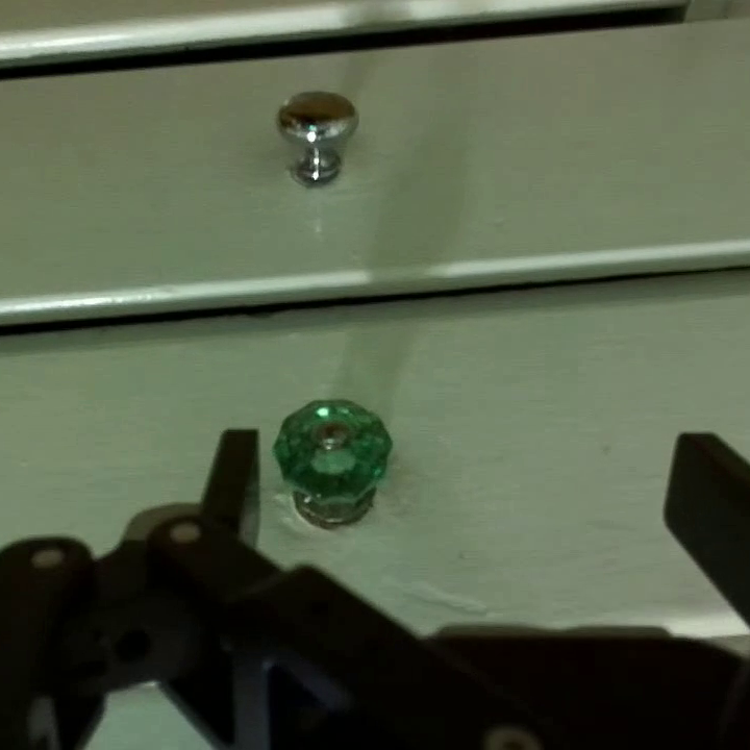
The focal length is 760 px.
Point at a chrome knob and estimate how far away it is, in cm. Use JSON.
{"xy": [317, 136], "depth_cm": 27.7}
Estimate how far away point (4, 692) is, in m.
0.08
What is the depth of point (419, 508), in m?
0.21
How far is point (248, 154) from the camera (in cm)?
30.4
